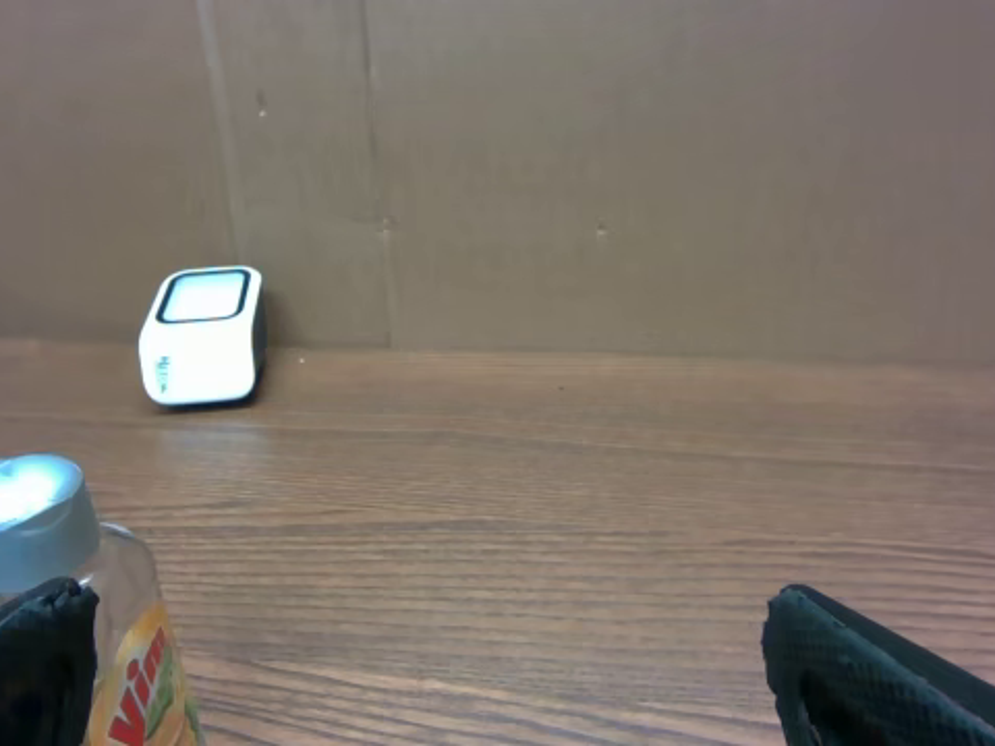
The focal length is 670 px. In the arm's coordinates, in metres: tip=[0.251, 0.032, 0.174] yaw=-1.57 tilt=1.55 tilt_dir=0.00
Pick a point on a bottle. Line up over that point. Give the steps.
Bottle: at (32, 535)
Spot straight below the gripper: below the picture
Gap right in the picture ≈ -0.106 m
Gap up in the picture ≈ 0.062 m
Picture right, in the arm's axes = (cos(yaw), sin(yaw)) = (cos(-1.57), sin(-1.57)) = (0.001, -1.000)
Picture up, in the arm's axes = (-sin(yaw), cos(yaw)) = (1.000, 0.001)
Move = gap right * picture right + gap up * picture up = -0.106 * (0.001, -1.000) + 0.062 * (1.000, 0.001) = (0.062, 0.106) m
Target = tip + move = (0.251, 0.032) + (0.062, 0.106) = (0.313, 0.138) m
Distance to move = sqrt(0.062^2 + 0.106^2) = 0.123 m
Lined up before moving (within 0.02 m)? 0.123 >= 0.02, so no
